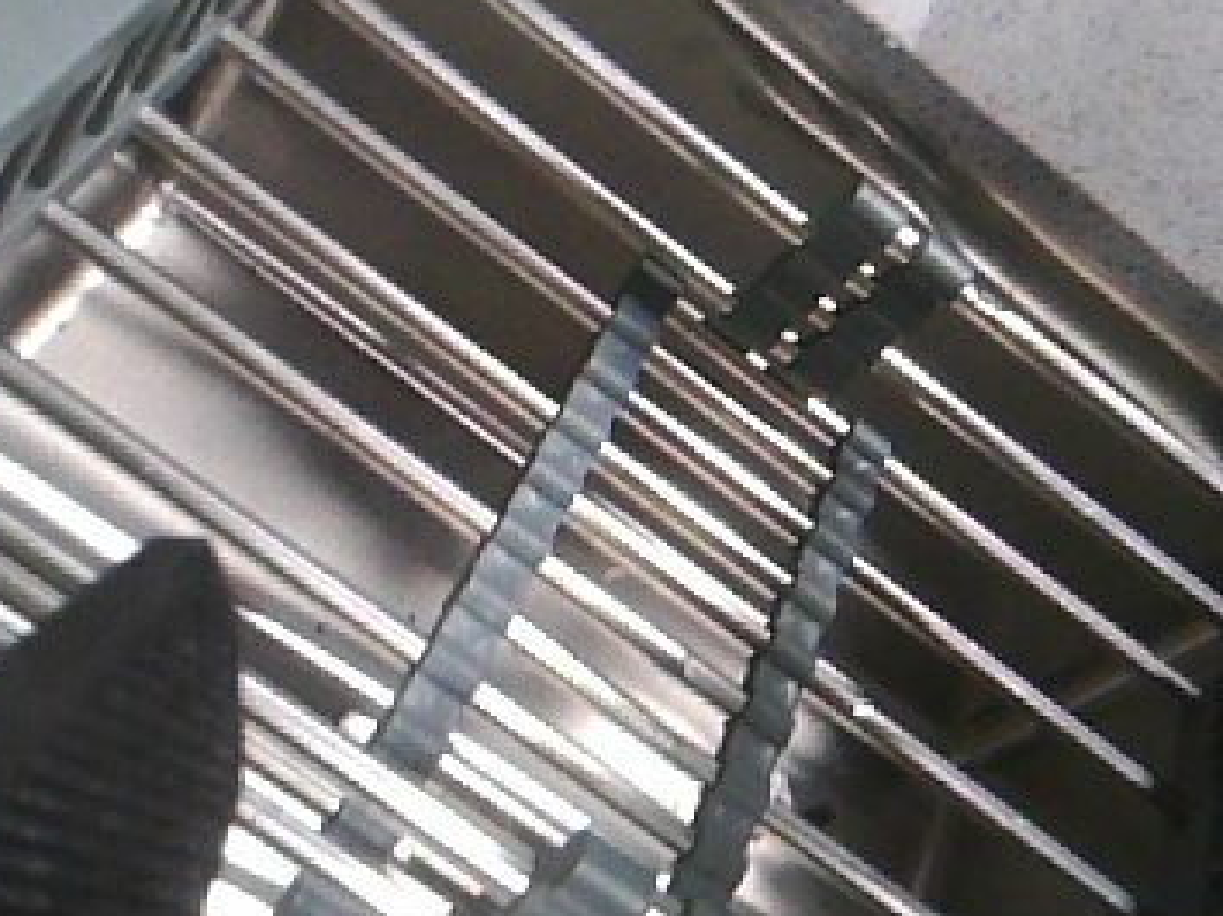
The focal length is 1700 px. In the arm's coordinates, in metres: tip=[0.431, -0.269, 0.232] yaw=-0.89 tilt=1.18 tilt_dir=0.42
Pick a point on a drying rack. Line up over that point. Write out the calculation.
Drying rack: pixel (716, 295)
Where the gripper would land: below the picture
Offset right in the picture ~ 0.125 m
Offset up in the picture ~ 0.221 m
Picture right, in the arm's axes = (cos(yaw), sin(yaw)) = (cos(-0.89), sin(-0.89)) = (0.629, -0.777)
Picture up, in the arm's axes = (-sin(yaw), cos(yaw)) = (0.777, 0.629)
Move = offset right * picture right + offset up * picture up = 0.125 * (0.629, -0.777) + 0.221 * (0.777, 0.629) = (0.250, 0.042) m
Goal = tip + move = (0.431, -0.269) + (0.250, 0.042) = (0.681, -0.227) m
Distance to move = sqrt(0.250**2 + 0.042**2) = 0.254 m
Lined up before the move (within 0.02 m)? 0.254 >= 0.02, so no
